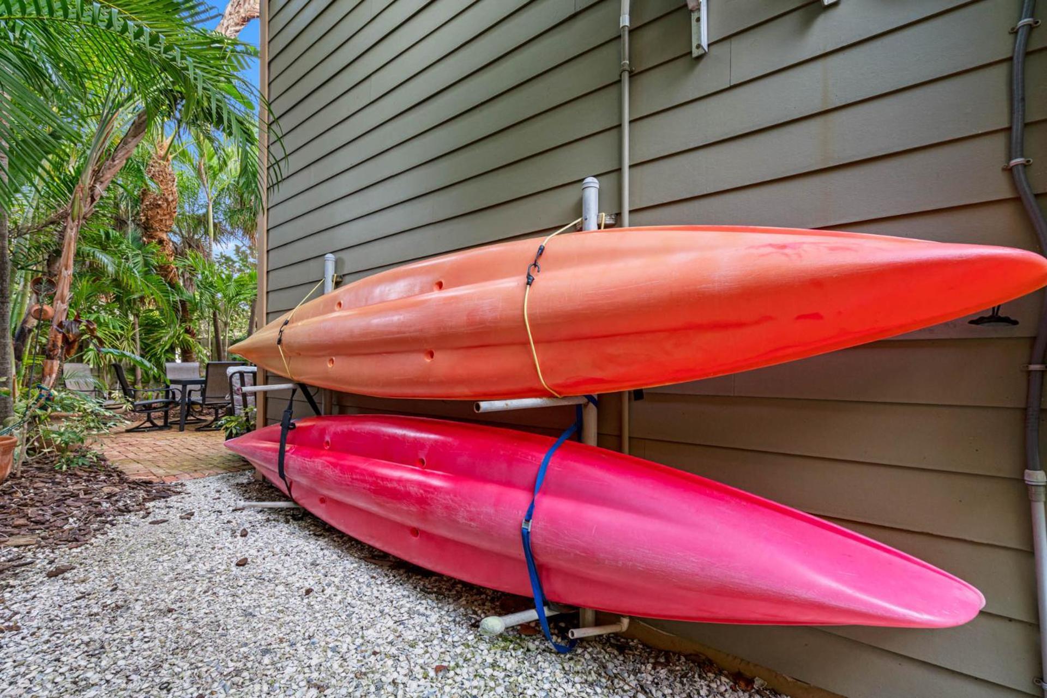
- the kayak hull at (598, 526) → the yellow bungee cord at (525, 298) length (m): 0.86
